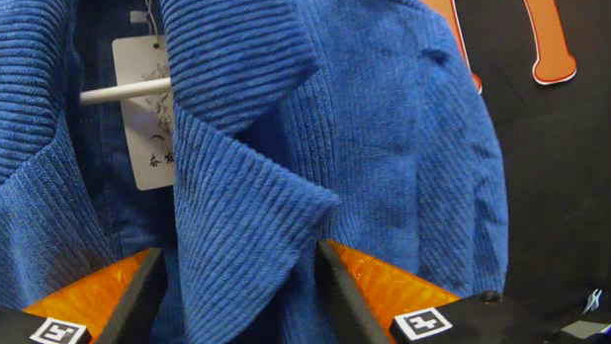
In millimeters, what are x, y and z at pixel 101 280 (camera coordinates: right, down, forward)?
(-75, 54, 100)

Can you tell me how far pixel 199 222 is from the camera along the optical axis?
11.5 centimetres

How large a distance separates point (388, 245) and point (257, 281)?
0.277 feet

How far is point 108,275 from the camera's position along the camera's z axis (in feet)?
0.35

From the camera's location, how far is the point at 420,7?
0.15 m

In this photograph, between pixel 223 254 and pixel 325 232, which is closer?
pixel 223 254

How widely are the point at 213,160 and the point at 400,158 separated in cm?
10.0

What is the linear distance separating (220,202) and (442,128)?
122mm

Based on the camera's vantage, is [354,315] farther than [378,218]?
No

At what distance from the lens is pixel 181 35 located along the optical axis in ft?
0.33

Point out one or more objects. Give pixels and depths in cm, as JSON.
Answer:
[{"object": "blue jacket", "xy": [228, 77], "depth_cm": 10.6}]

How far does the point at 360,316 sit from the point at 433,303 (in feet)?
0.09

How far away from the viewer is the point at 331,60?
0.14 metres

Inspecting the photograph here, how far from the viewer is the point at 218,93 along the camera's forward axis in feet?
0.35

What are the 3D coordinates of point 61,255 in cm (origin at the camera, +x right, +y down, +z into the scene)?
(-9.1, 4.3, 9.4)

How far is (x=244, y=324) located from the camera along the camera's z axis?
114mm

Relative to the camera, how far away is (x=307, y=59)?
11.1 cm
